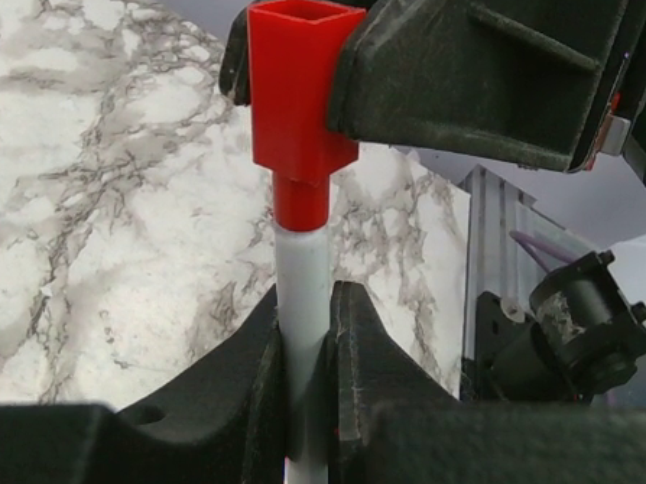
Need the camera-distance difference: the surface at column 19, row 220 minus the surface at column 484, row 61. I need it in centimeters. Leave out the unit.

30.0

